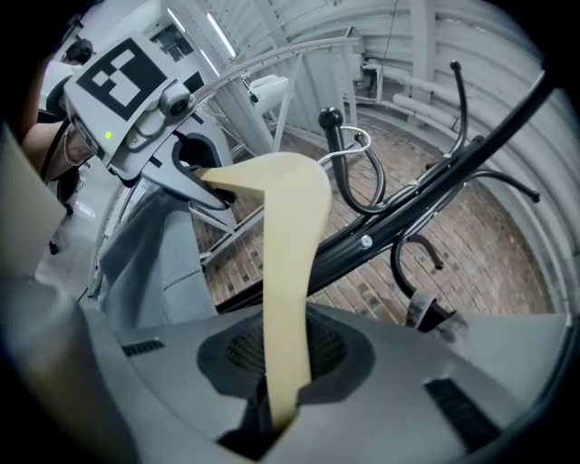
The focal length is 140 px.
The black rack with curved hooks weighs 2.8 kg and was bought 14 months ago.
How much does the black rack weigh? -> 2.8 kg
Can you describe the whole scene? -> Seen through a fisheye lens, a pale yellow curved hanger is held in a grey gripper, and a second device with a black-and-white square marker is on the left. Behind them is a black rack with curved hooks standing on a brick-patterned floor. White corrugated walls and pipes fill the background.
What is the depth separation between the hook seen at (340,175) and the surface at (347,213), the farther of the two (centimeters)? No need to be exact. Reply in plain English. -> 56 cm more distance.
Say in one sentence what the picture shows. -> A gripper holds a pale yellow hanger near a black rack with curved hooks, while another gripper with a black-and-white marker is at the other end of it.
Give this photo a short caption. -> Gripper holding a pale yellow hanger
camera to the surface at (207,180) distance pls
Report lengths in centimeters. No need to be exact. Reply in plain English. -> Roughly 12 cm from the viewpoint.
